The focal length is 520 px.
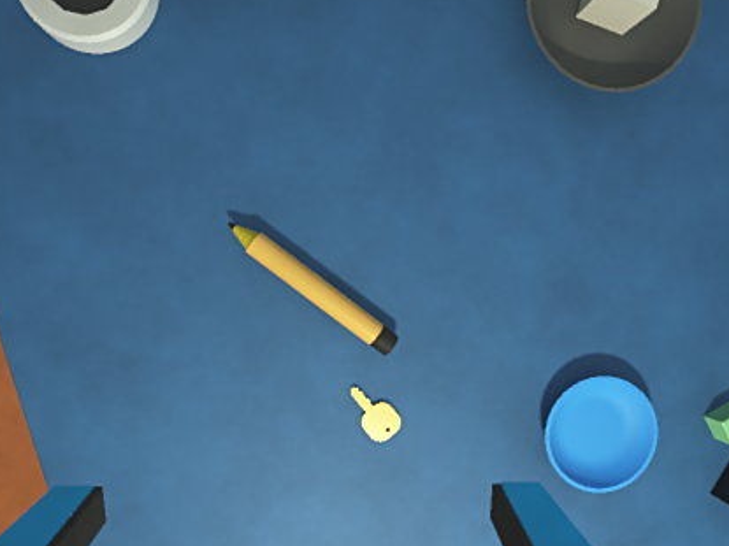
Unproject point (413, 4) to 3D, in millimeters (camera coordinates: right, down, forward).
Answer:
(36, -198, 395)

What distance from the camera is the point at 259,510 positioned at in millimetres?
380

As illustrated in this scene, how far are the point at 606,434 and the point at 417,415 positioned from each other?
0.151 meters

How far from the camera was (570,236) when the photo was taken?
1.335 feet

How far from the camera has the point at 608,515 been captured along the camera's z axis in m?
0.409

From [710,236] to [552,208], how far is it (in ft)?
0.432

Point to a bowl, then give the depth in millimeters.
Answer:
[601, 434], 405 millimeters

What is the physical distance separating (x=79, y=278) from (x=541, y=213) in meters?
0.346

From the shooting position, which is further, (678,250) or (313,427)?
(678,250)

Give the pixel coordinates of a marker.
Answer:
[317, 288]

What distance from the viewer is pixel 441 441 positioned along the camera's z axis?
39.5 centimetres

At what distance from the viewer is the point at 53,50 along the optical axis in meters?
0.368

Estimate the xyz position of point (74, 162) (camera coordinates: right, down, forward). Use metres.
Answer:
(-0.206, -0.078, 0.369)

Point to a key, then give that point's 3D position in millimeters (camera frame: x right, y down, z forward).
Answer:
(376,416), at (9, 109, 387)

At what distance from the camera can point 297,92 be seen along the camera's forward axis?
386 millimetres

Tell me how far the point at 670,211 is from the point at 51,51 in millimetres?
474

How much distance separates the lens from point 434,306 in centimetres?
39.5

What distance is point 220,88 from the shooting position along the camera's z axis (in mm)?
380
